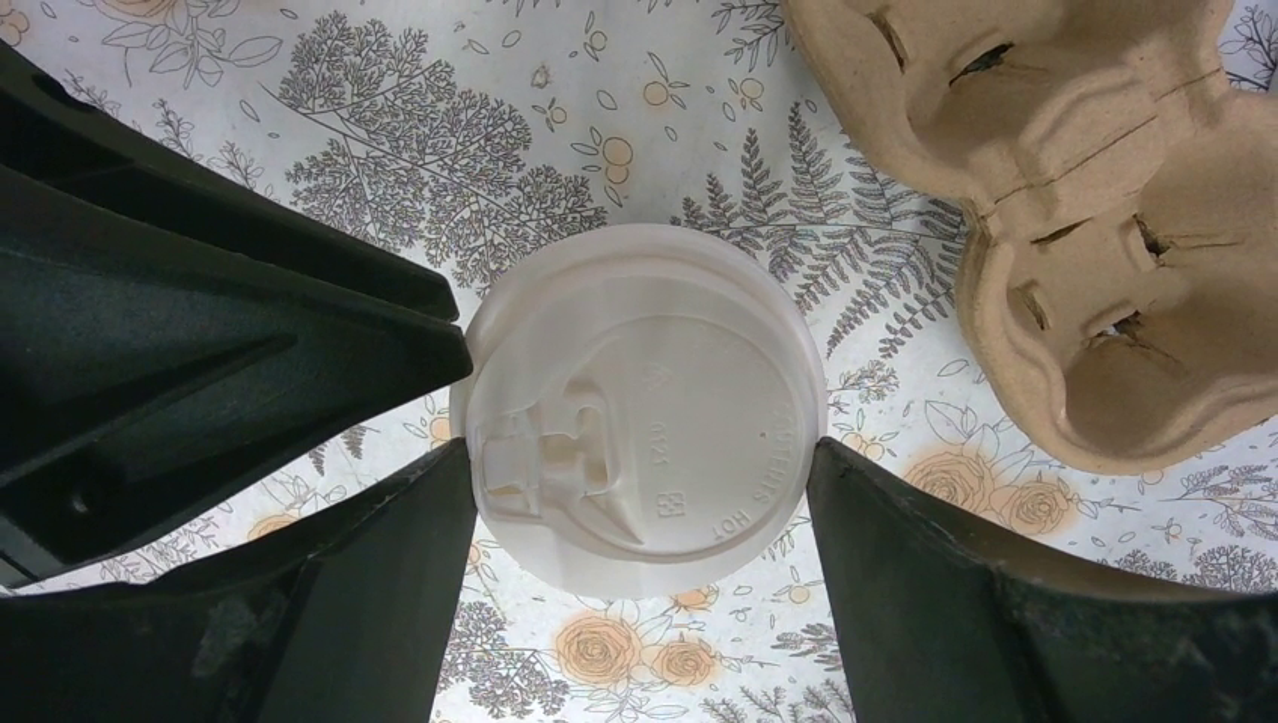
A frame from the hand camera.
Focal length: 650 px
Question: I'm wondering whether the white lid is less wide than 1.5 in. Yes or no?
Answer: no

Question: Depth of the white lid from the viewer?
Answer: approximately 5.4 in

